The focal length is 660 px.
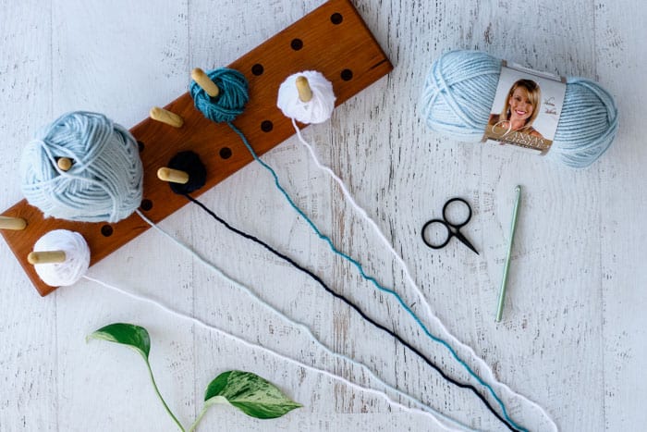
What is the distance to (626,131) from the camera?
850mm

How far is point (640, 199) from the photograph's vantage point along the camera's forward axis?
85cm

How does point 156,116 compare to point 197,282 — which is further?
point 197,282

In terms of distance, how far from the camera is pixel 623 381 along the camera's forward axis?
0.85 meters

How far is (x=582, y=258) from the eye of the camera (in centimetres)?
85

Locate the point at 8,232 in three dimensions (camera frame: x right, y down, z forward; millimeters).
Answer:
(-404, 21, 844)

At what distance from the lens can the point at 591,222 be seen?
85 centimetres

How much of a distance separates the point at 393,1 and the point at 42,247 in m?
0.55

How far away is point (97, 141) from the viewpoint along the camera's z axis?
2.43 ft

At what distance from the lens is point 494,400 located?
2.79 ft

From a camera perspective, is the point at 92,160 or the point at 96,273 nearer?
the point at 92,160

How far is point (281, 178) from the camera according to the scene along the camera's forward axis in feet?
2.85

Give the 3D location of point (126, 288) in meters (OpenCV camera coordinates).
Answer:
(-0.26, 0.10, 0.88)

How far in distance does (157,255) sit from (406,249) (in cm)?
33

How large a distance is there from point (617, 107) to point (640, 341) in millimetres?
304

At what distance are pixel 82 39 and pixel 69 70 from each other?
0.15 feet

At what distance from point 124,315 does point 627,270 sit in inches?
26.1

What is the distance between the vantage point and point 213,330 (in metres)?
0.87

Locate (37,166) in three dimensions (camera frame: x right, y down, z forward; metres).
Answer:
(-0.32, -0.06, 0.74)

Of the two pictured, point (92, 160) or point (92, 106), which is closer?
point (92, 160)

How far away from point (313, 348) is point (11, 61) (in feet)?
1.85
